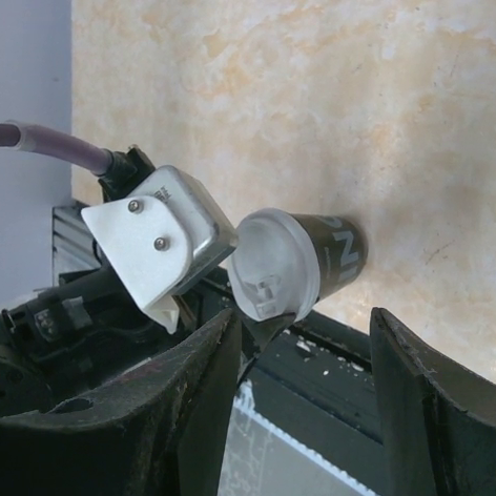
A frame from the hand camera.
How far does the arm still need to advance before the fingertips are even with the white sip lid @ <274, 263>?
13.5cm
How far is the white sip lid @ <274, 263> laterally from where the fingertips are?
left 2.7cm
